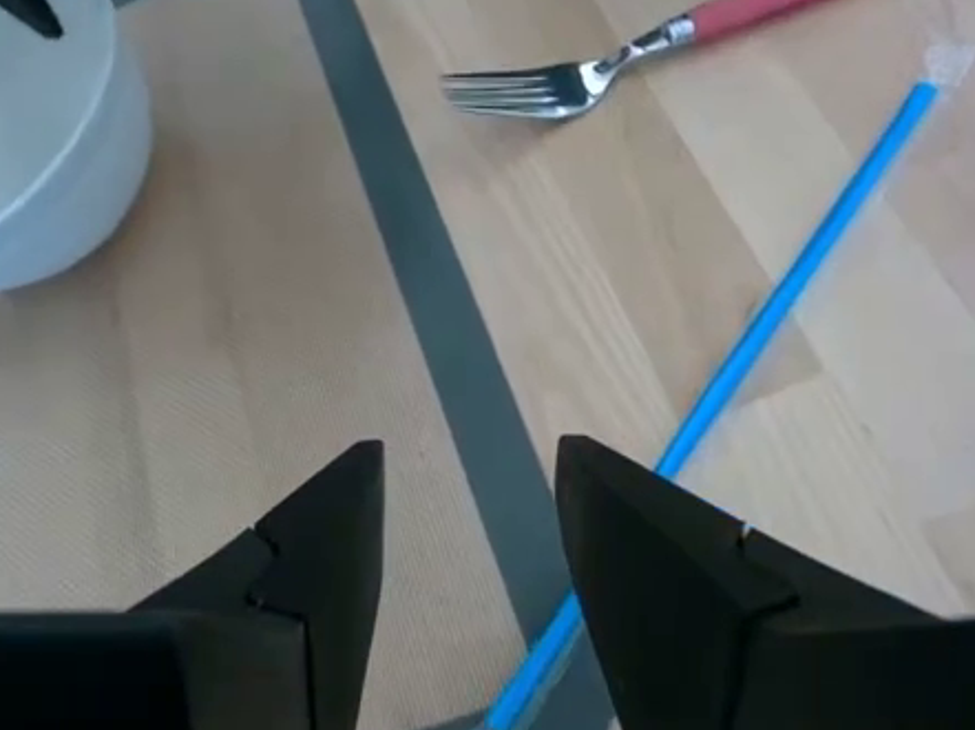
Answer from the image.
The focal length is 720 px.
In the camera view, is neither 'the gripper is right of the straw' nor 'the straw is left of the gripper' false?
No.
Someone who gets it right says the straw is on which side of the gripper in the camera view, left or right?
Right.
